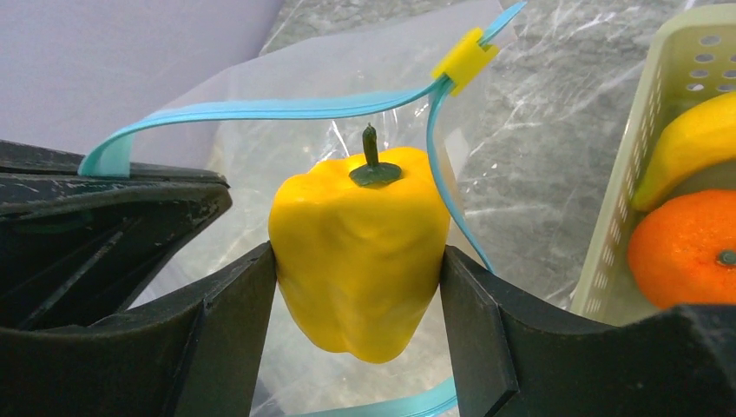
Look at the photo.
Exercise: find the lateral displacement from the fingertips to the orange round fruit at (680, 256). Report lengths in mm. Digits only. Count left as positive. -> -157
Exercise: find the lateral displacement from the fingertips to the pale green perforated basket at (688, 73). Report lengths in mm. Digits only. Positive means left. -> -190
How far forward along the gripper's pointing direction does the pale green perforated basket at (688, 73) sit relative to the gripper's fingertips, in mm? Digits only. -> 120
the yellow-orange pepper at (358, 221) less than 71 mm from the end effector fingertips -> Yes.
Along the gripper's axis, how far is the orange round fruit at (680, 256) ahead of the jaws, in mm? Digits only. -> 19
